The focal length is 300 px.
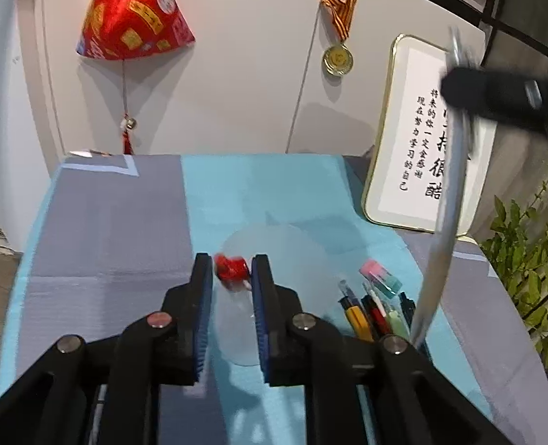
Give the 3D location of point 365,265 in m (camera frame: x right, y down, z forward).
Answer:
(0.099, 0.047, 0.307)

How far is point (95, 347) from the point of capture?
6.6cm

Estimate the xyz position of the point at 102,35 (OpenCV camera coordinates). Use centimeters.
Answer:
(-20.5, -22.7, 26.5)

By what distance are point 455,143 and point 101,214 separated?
0.316 m

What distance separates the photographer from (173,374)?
0.066m

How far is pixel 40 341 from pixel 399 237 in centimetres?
40.1

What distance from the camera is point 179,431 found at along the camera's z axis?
0.551ft

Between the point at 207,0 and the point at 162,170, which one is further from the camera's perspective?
the point at 207,0

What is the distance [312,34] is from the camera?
19.05 inches

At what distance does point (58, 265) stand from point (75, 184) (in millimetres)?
122

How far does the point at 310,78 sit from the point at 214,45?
0.680ft

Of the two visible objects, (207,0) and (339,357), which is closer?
(339,357)

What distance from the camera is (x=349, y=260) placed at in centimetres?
31.6

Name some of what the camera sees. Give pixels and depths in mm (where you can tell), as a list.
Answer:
- red cap (232,267)
- red ornament (135,12): 277 mm
- medal (337,58): 520 mm
- translucent bottle (237,328)

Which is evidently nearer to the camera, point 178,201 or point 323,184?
point 178,201

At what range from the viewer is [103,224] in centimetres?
27.3

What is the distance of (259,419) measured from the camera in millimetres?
189

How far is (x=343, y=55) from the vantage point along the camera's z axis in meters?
0.515
